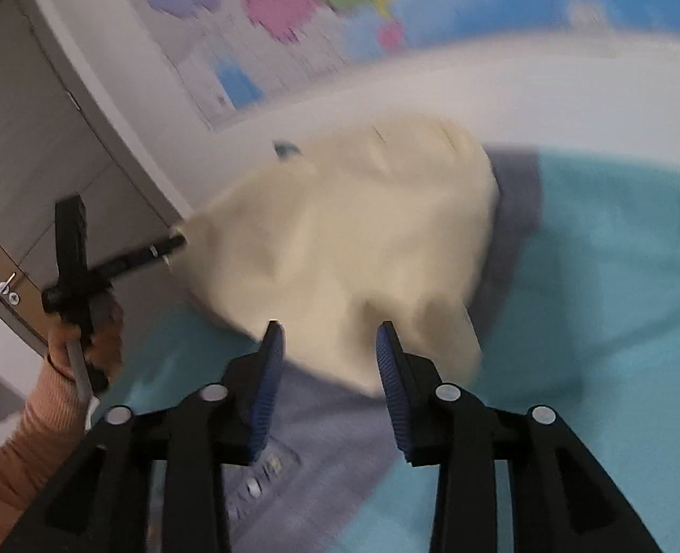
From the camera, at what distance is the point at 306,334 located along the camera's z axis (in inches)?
8.14

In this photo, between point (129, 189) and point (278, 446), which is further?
point (129, 189)

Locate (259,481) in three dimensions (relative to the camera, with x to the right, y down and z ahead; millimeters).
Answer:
(-56, 150, 201)

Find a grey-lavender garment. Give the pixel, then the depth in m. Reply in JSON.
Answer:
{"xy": [327, 417], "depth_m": 0.223}

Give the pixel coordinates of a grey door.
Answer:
(6, 160)

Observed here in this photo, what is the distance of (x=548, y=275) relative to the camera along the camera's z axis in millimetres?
218

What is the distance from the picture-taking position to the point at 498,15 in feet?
0.553

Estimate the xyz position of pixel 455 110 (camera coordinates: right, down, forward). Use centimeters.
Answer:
(11.1, -15.4, 27.0)

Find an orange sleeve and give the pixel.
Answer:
(53, 414)

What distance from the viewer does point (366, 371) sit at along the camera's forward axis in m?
0.180

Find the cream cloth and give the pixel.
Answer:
(353, 251)

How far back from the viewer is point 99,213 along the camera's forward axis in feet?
3.730

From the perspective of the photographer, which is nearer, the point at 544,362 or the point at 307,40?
the point at 544,362

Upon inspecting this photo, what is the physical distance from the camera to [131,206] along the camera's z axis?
1.222 metres

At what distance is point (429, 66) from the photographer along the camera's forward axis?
0.809 ft

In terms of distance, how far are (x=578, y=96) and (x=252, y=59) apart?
1.291 feet

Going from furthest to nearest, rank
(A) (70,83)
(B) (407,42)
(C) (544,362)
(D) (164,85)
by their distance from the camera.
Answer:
(A) (70,83)
(D) (164,85)
(B) (407,42)
(C) (544,362)

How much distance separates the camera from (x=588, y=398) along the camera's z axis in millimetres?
149

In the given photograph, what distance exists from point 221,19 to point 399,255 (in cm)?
41.0

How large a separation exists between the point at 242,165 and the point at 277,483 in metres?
0.621

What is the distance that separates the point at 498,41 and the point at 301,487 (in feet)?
1.170
